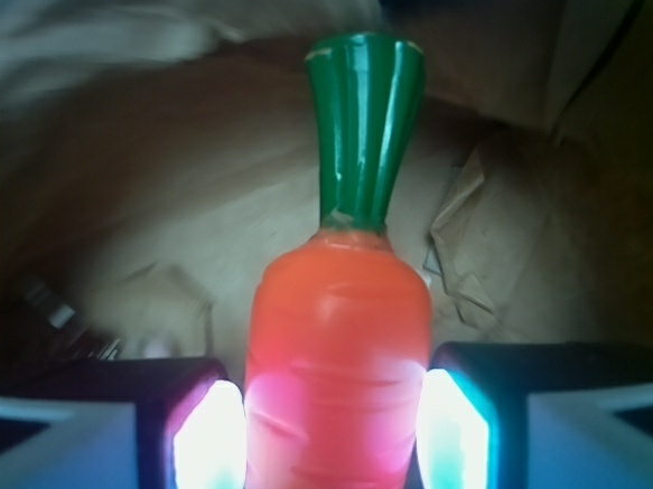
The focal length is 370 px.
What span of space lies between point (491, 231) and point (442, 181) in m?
0.028

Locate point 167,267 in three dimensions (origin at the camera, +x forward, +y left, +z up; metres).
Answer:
(0.147, 0.065, -0.010)

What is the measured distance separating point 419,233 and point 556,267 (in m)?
0.057

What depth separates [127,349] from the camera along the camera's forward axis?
0.468 ft

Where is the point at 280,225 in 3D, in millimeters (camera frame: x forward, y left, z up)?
(152, 19, 8)

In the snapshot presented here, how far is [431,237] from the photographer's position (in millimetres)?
150

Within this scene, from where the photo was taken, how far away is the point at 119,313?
0.474ft

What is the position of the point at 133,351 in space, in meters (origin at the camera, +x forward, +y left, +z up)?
(0.142, 0.077, -0.043)

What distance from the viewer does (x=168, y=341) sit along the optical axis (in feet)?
0.471

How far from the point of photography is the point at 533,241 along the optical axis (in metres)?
0.149

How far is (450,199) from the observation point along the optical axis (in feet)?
0.494

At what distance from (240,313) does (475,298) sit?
3.73 inches

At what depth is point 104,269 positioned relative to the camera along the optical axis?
0.145 metres

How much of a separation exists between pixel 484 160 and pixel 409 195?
1.34 inches

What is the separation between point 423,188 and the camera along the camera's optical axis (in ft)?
0.495

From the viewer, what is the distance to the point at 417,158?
0.150 metres
